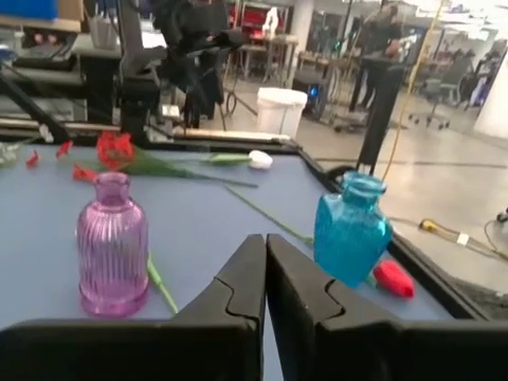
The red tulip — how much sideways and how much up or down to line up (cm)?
17.0 right / 17.2 down
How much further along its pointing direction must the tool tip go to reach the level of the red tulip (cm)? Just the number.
23.4
